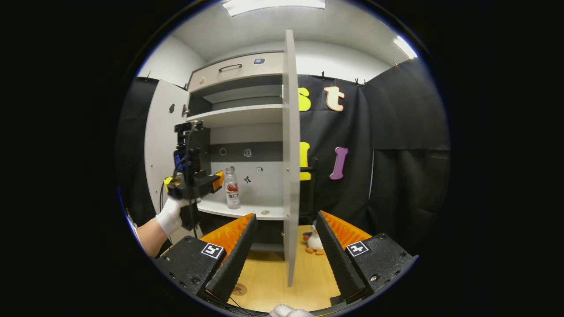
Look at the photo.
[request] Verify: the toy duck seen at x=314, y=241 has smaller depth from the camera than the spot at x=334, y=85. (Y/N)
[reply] Y
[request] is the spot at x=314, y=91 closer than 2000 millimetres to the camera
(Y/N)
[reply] Y
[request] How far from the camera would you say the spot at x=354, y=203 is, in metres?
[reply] The camera is 1.094 metres from the spot at x=354, y=203.
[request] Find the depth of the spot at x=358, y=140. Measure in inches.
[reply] About 39.6 inches.
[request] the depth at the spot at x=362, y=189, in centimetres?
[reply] Maybe 107.3 centimetres.
